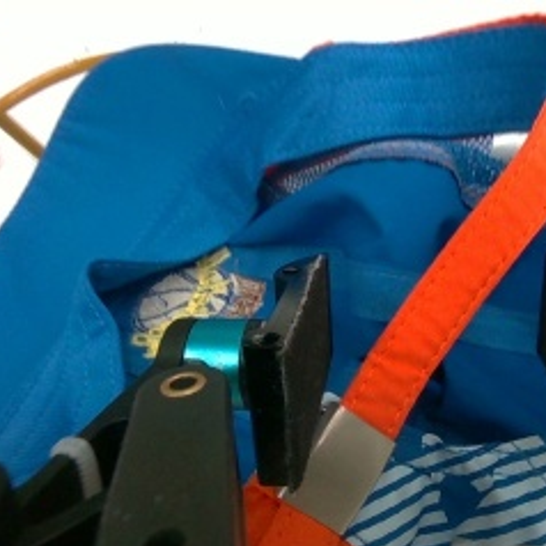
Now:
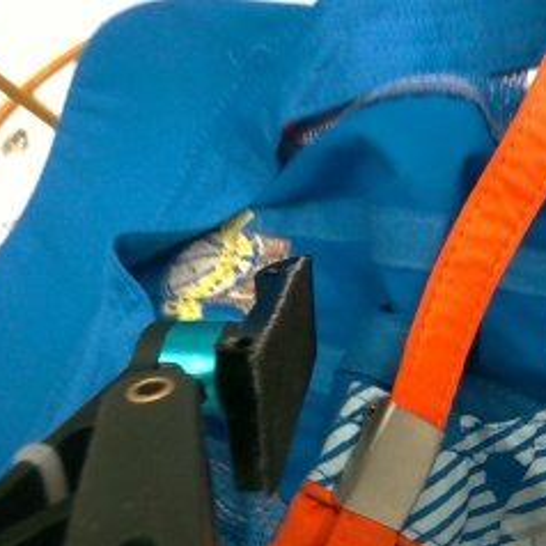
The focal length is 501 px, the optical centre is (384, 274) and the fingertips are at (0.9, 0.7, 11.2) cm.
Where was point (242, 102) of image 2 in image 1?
[227, 143]
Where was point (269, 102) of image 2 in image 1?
[254, 145]
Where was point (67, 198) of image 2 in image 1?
[42, 224]
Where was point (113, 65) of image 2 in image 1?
[105, 101]
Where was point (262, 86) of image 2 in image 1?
[248, 130]
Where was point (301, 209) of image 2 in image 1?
[279, 253]
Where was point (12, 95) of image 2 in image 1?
out of view
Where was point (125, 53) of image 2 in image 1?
[118, 91]
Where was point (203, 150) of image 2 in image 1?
[184, 186]
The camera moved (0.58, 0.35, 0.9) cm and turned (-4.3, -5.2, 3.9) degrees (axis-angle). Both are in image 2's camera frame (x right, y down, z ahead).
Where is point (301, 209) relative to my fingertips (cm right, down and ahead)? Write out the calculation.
Same point in image 1: (279, 253)
Lens distortion: small
Without the rotation = (279, 253) rotated by (4.3, 5.2, -3.9) degrees = (323, 221)
Shift in x = 323 − 301 = 22 px
Pixels from centre = 323 − 384 = -61 px
Depth = (focal length × move right − pixels from centre × move ahead) / shift = (501 × 0.58 − (-61) × 0.9) / 22 = (290.58 − (-54.9)) / 22 = 345.48 / 22 = 15.7 cm
Right of the camera = (x − centre x) × depth / focal length = (301 − 384) × 15.7 / 501 = -2.6 cm
Down from the camera = (y − centre y) × depth / focal length = (209 − 274) × 15.7 / 501 = -2.0 cm
From the fingertips = (right, down, depth) − fingertips = (-2.6, -2.0, 15.7) − (0.9, 0.7, 11.2) = (-3.5, -2.7, 4.5) cm
Would closing now pinch that exact spot? no
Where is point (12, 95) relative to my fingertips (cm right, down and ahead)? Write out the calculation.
Same point in image 1: out of view, so can't triangulate
Depth by eye ≈ 19.8 cm
Right of the camera ≈ -14.9 cm
Down from the camera ≈ -7.2 cm
From the fingertips = (right, down, depth) − fingertips = (-14.9, -7.2, 19.8) − (0.9, 0.7, 11.2) = (-15.8, -7.9, 8.6) cm
Would closing now pinch that exact spot? no
